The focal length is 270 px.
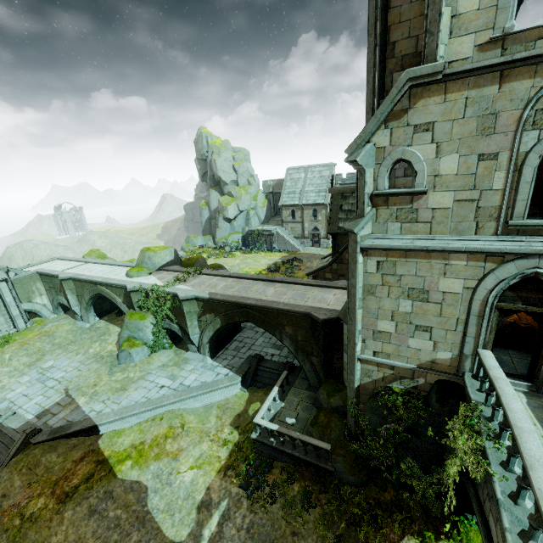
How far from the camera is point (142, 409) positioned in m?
15.3

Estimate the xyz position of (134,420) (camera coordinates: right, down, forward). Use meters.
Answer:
(-7.82, 8.50, 15.49)

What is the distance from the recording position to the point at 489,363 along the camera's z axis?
7598mm

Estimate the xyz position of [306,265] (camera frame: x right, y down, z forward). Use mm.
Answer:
(5046, -790, 38906)

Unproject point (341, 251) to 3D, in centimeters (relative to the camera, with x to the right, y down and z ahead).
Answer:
(517, -147, 2005)

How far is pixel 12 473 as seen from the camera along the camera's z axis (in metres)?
13.1

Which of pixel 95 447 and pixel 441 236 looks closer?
pixel 441 236

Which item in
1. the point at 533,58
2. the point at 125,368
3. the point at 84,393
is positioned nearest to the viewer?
the point at 533,58

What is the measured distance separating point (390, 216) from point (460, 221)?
189 centimetres

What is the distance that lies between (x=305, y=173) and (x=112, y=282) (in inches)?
1430

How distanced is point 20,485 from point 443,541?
711 inches

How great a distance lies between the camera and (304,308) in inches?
562

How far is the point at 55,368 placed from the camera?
19.7 meters

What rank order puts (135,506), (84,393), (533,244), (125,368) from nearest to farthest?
(533,244) < (135,506) < (84,393) < (125,368)

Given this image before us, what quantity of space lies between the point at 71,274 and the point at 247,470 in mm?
22144

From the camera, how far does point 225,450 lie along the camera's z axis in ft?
45.0

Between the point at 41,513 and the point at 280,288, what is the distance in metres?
15.3

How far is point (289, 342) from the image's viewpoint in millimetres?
15164

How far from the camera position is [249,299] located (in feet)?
52.0

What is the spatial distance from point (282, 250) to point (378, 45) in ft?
124

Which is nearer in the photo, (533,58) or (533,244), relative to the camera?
(533,58)

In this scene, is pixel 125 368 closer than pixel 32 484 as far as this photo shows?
No

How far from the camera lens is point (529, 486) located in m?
4.83
